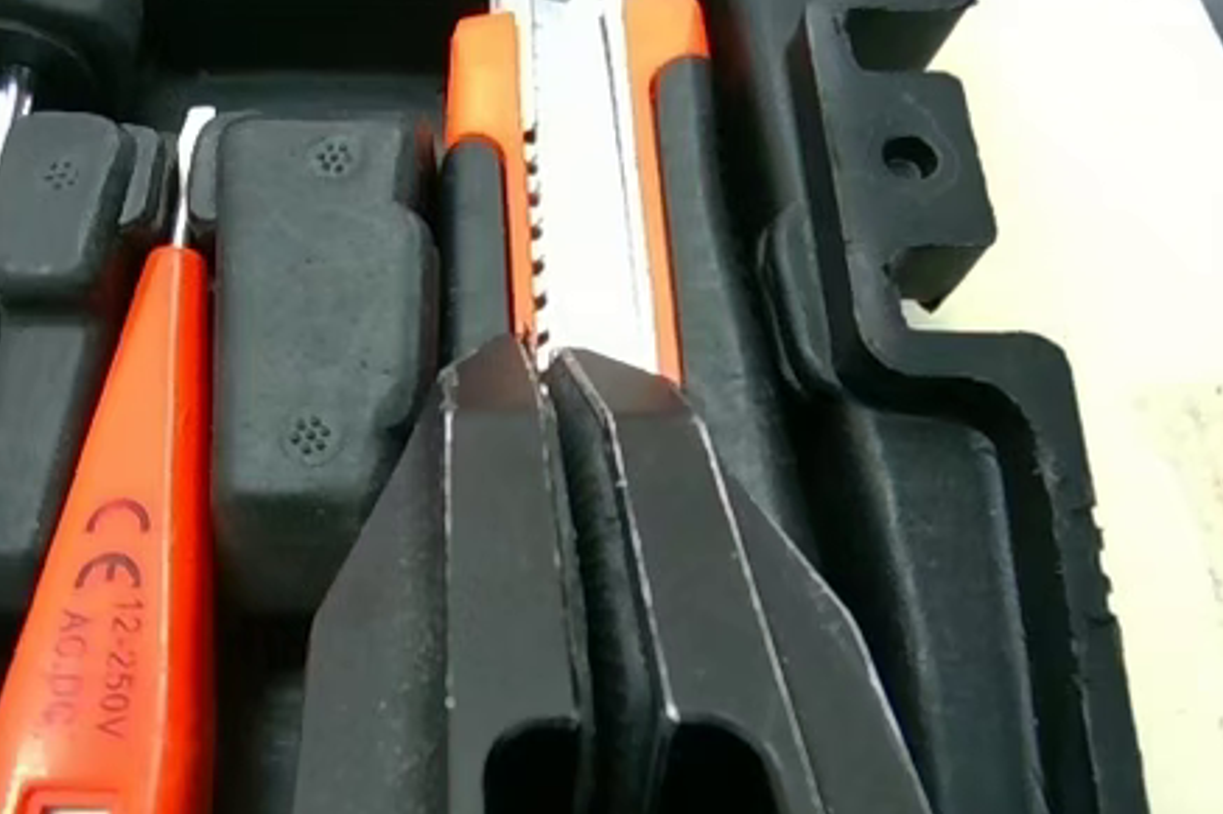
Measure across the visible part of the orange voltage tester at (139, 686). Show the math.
True size ~ 1.7 cm
Edges: (13, 664), (214, 699)
Apparent size = sqrt((214 - 13)**2 + (699 - 664)**2) = 204 px
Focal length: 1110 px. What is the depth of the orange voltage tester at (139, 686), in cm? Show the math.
Distance = focal length * true size / apparent size = 1110 * 1.7 / 204 = 9.2 cm
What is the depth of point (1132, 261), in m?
0.132
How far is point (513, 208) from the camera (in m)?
0.114
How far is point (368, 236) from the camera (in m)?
0.109
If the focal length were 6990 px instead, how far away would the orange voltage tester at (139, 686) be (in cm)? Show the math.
Distance = focal length * true size / apparent size = 6990 * 1.7 / 204 = 58.2 cm
